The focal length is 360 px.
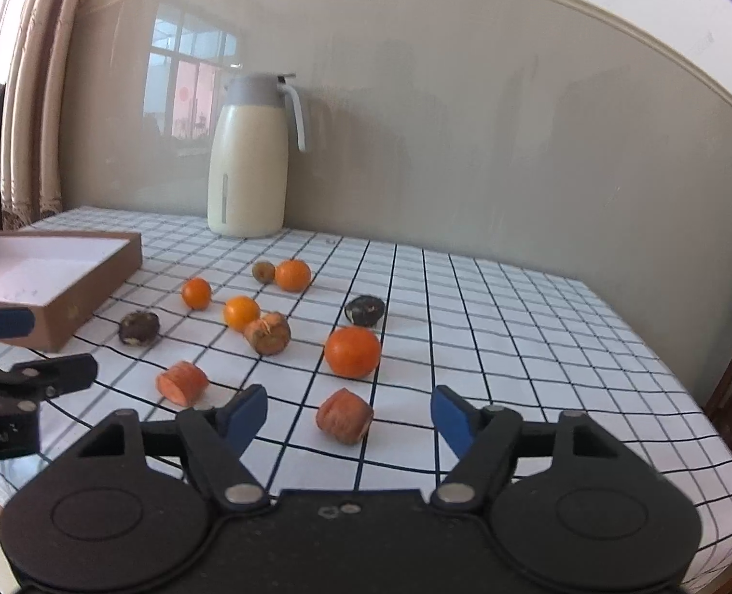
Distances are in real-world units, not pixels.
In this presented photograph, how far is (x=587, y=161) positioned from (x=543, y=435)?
0.668 m

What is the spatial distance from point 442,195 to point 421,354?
38.2 cm

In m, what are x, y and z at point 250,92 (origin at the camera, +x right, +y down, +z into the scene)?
(-0.176, -0.319, 0.473)

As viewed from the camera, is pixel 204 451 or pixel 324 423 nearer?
pixel 204 451

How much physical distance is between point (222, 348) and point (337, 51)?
548 millimetres

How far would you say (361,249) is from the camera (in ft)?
1.930

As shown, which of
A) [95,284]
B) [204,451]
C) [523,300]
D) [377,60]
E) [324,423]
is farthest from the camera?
[377,60]

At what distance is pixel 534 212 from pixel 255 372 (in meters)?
0.565

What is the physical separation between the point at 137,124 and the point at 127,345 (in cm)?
62.2

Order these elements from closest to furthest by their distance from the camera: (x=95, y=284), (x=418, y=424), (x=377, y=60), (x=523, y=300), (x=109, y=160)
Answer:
(x=418, y=424) < (x=95, y=284) < (x=523, y=300) < (x=377, y=60) < (x=109, y=160)

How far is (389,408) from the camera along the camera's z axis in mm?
253

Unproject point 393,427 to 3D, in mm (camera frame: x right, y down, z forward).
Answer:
(20, 89, 234)

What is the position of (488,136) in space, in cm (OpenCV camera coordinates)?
(21.8, -28.4, 56.4)

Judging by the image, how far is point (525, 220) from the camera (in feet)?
2.005

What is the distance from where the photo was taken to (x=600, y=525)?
0.041 m

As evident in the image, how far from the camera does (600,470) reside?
0.056 m

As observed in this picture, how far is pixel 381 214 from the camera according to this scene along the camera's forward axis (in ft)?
2.095

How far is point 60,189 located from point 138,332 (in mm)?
817

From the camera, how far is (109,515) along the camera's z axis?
0.040m

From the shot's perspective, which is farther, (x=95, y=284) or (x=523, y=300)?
(x=523, y=300)

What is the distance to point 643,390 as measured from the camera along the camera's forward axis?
298mm

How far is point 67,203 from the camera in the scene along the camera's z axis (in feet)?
2.252

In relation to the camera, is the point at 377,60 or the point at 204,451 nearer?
the point at 204,451
